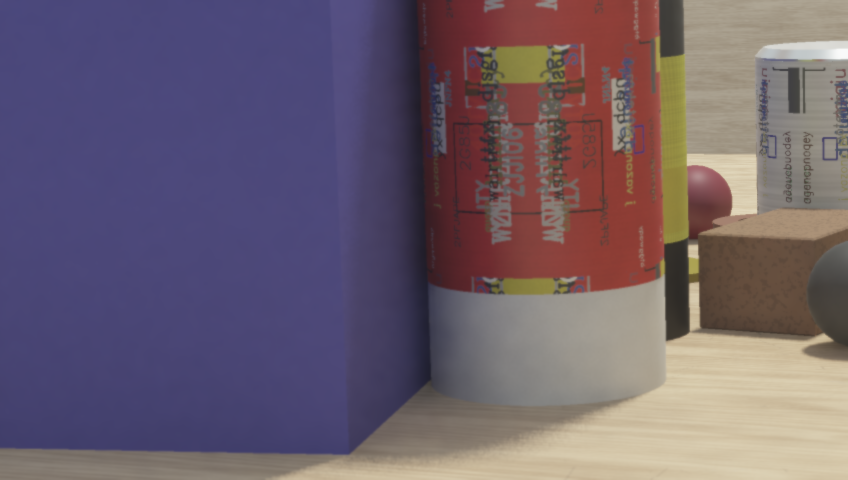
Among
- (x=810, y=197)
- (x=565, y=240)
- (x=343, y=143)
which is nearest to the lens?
(x=343, y=143)

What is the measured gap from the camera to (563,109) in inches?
30.27

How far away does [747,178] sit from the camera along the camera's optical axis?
1447 millimetres

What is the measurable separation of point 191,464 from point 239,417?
0.077ft

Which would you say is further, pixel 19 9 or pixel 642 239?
pixel 642 239

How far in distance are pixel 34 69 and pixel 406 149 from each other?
0.14 m

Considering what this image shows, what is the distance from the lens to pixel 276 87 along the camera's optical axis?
0.71 meters

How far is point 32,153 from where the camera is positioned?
73.0 cm

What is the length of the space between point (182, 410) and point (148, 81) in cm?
10.9

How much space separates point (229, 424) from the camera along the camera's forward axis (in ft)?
2.39

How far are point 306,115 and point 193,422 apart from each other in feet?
0.36

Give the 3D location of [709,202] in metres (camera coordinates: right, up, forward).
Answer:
(0.150, 0.020, 1.157)

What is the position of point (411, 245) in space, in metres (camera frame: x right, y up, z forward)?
(-0.005, -0.002, 0.806)

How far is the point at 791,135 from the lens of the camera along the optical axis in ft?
3.24

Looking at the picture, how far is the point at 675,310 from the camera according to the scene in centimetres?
89.8

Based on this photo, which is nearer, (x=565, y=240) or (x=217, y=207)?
(x=217, y=207)

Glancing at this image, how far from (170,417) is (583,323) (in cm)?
15.1

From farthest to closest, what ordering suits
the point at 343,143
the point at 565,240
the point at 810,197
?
the point at 810,197, the point at 565,240, the point at 343,143

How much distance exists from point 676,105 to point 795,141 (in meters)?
0.12

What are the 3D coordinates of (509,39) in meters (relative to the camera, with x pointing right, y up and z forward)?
(0.030, 0.070, 0.767)

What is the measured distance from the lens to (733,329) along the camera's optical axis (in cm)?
91.3

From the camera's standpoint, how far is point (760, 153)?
1009 mm
